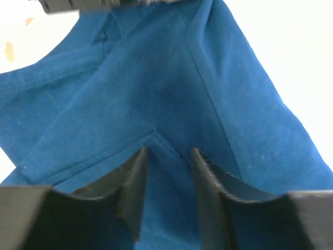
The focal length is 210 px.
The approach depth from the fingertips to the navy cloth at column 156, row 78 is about 3.4cm.
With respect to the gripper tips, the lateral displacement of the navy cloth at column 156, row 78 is 0.8cm left.
